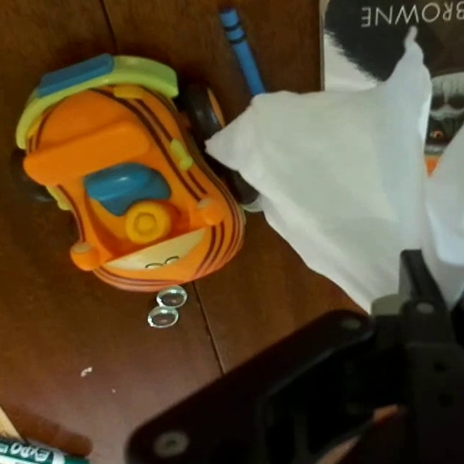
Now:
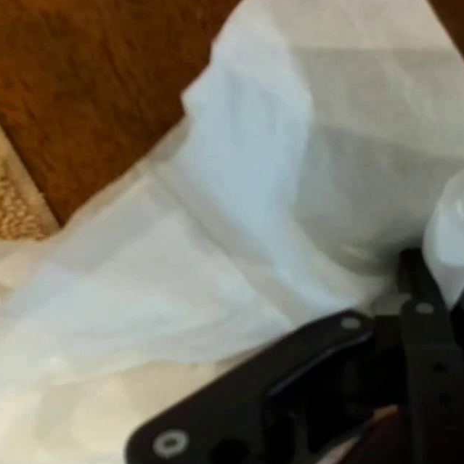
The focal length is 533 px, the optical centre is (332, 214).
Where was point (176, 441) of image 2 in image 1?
on the gripper
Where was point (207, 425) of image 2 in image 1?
on the gripper
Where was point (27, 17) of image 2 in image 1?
out of view
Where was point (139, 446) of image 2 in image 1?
on the gripper
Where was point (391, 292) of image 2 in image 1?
moved
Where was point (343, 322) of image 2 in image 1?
on the gripper
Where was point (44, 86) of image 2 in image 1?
out of view
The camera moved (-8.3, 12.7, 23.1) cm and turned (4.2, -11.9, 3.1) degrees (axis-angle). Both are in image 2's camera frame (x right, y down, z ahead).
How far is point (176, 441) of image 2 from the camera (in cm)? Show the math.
Match in image 1: it moves with the camera, so can't triangulate
Depth ~ 8.5 cm
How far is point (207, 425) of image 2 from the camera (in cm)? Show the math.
Match in image 1: it moves with the camera, so can't triangulate
Depth ~ 8.9 cm
